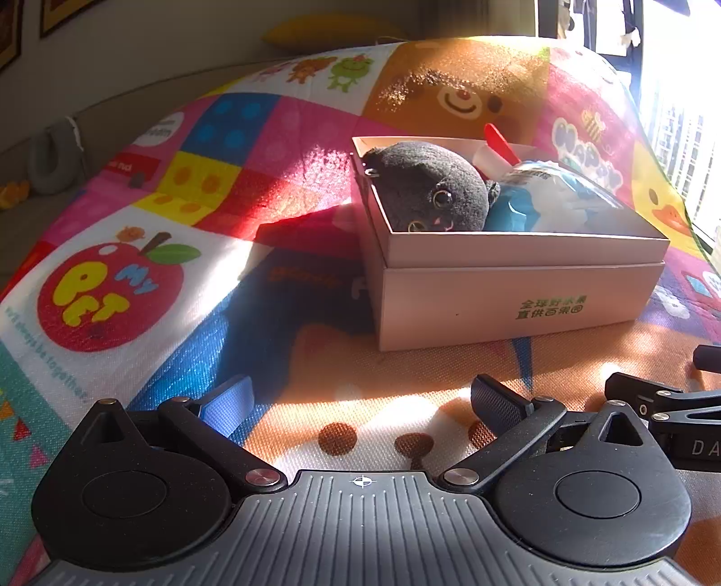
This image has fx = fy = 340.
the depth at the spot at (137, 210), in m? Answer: 0.29m
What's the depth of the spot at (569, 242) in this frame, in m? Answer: 0.14m
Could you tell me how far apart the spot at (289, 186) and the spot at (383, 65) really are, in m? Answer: 0.19m
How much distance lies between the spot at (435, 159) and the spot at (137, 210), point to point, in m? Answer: 0.30m
